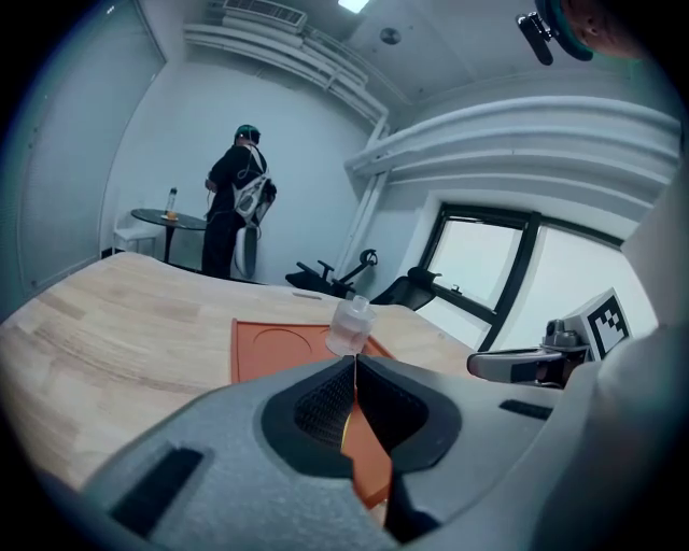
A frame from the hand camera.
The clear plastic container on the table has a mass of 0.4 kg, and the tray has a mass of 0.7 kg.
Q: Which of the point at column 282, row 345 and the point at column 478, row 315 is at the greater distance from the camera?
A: point at column 478, row 315
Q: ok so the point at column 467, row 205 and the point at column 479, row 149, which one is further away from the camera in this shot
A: point at column 467, row 205
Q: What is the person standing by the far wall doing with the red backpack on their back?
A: The pack on their back is white, not red.
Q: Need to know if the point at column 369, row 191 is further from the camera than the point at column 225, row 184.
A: Yes.
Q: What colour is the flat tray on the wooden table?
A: Orange
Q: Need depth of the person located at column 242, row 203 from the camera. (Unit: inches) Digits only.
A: 36.6
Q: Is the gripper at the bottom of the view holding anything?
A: No, its jaws are closed and don't appear to be holding anything.
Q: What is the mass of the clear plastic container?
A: 0.4 kg
